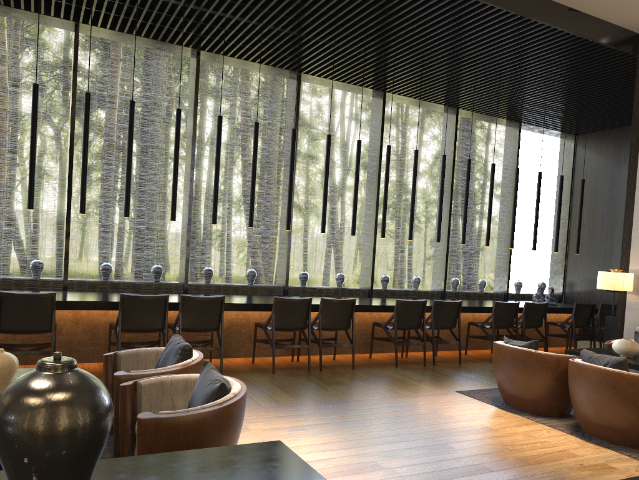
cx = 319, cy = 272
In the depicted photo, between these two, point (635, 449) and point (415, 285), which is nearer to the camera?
point (635, 449)

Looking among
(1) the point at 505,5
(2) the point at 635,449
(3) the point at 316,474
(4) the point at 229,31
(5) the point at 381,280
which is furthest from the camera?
(5) the point at 381,280

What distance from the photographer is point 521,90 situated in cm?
836

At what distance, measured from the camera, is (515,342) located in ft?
16.6

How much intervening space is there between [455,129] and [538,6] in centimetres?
366

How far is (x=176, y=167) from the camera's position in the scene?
6.21m

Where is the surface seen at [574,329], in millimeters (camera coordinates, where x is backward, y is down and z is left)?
(-8222, 836, -3794)

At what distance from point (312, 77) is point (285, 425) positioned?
18.9 ft

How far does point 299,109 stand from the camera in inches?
320

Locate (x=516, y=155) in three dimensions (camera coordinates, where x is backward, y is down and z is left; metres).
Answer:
(-10.19, -2.15, -3.63)

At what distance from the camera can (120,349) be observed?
526 centimetres

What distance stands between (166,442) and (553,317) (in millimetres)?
8067

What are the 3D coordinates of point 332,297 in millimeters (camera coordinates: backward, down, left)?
(-7967, 351, -184)

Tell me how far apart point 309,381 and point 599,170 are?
774cm

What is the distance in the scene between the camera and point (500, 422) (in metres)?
4.66

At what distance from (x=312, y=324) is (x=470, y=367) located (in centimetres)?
217

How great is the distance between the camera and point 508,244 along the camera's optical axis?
1027 cm

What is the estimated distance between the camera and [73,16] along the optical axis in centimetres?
668

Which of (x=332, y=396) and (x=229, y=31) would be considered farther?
(x=229, y=31)

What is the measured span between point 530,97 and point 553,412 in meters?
5.54

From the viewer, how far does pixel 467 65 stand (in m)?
7.35

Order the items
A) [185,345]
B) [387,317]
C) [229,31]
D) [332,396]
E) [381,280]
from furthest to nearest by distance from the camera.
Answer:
1. [381,280]
2. [387,317]
3. [229,31]
4. [332,396]
5. [185,345]

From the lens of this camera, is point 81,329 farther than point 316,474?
Yes
